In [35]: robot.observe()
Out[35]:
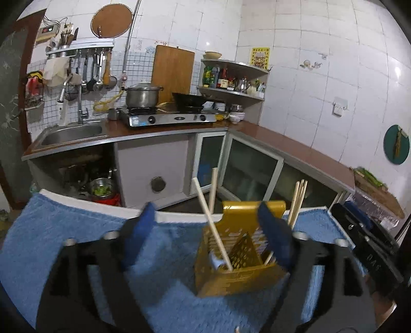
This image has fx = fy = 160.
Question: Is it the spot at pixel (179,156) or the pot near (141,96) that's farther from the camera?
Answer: the spot at pixel (179,156)

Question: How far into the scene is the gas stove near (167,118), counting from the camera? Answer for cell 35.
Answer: 101.7 centimeters

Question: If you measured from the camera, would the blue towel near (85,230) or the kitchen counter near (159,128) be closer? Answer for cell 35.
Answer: the blue towel

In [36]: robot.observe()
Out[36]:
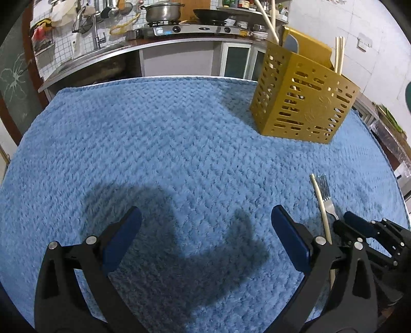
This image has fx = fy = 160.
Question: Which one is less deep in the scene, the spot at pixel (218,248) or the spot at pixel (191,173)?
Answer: the spot at pixel (218,248)

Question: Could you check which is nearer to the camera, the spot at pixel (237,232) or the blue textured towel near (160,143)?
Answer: the spot at pixel (237,232)

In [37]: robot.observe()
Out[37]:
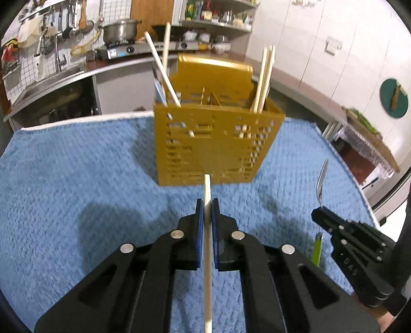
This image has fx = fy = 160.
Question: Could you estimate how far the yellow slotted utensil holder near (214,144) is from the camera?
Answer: 18.8 centimeters

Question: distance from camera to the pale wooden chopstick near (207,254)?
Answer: 11.0 centimeters

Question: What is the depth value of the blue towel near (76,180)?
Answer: 20.3 centimeters

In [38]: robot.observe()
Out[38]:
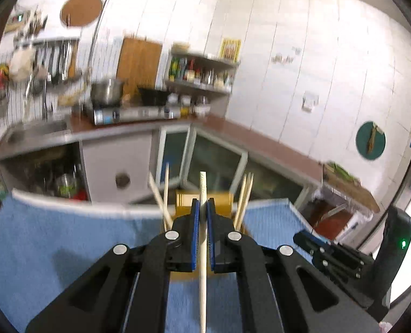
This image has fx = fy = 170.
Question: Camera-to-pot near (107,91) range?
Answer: 86.4 centimeters

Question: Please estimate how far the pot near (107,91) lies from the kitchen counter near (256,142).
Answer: 116.4 centimeters

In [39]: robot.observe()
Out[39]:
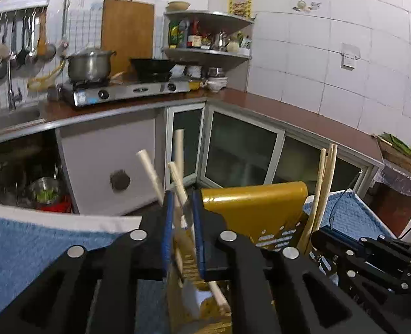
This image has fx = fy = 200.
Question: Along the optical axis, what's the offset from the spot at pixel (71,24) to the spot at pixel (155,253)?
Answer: -76.8 centimeters

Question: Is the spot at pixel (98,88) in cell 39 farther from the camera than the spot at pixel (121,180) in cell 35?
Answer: no

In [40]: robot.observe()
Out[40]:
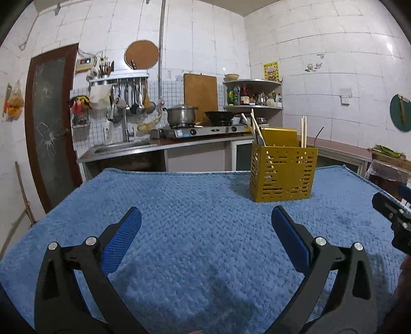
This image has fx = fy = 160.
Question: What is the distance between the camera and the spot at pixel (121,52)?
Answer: 114.2 centimeters

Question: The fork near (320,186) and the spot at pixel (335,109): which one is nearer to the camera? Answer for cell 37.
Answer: the fork near (320,186)

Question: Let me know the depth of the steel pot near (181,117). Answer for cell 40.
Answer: 126.7 centimeters

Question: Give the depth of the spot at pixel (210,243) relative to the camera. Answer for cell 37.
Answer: 11.5 centimeters

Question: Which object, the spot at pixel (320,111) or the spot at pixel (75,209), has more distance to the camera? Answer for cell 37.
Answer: the spot at pixel (320,111)

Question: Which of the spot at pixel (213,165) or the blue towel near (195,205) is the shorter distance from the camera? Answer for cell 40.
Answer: the blue towel near (195,205)

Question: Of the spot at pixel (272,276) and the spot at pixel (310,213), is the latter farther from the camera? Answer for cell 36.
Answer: yes

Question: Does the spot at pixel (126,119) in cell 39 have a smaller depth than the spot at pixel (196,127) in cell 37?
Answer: no

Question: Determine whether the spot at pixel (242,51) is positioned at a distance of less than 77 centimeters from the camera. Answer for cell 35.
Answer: no

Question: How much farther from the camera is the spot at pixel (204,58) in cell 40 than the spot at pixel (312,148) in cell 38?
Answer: 30.2 centimeters

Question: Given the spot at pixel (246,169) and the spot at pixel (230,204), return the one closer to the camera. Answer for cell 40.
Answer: the spot at pixel (230,204)

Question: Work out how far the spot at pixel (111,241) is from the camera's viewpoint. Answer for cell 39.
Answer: 27.2 centimeters

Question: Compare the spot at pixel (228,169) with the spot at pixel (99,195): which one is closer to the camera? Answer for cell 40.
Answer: the spot at pixel (99,195)

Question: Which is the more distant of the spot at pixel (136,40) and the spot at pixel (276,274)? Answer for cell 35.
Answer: the spot at pixel (136,40)

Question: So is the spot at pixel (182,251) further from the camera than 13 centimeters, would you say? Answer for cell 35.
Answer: yes

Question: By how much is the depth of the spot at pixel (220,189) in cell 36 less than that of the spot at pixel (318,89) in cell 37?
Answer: 91.1 centimeters

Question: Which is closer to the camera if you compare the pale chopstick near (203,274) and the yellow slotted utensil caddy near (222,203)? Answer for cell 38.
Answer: the pale chopstick

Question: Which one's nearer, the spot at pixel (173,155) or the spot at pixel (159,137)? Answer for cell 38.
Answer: the spot at pixel (159,137)

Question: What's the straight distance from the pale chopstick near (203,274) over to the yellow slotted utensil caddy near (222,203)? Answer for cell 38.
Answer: 19.3 centimeters

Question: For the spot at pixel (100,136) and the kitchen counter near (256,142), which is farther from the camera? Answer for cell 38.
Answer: the kitchen counter near (256,142)

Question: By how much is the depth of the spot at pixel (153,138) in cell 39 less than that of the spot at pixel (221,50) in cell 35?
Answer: 38.1 centimeters

